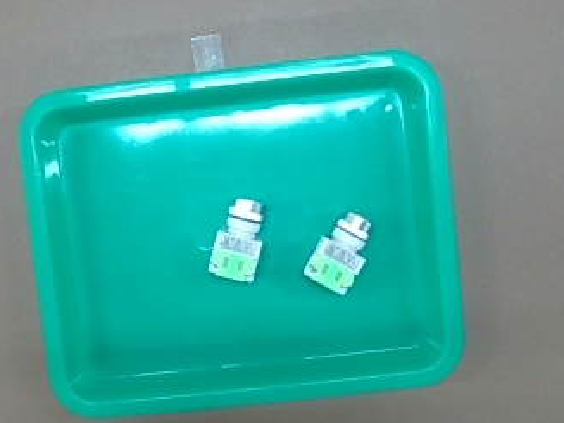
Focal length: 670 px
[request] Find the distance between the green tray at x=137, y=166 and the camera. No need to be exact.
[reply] Roughly 55 centimeters.
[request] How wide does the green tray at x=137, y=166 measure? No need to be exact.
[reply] Roughly 33 centimeters.
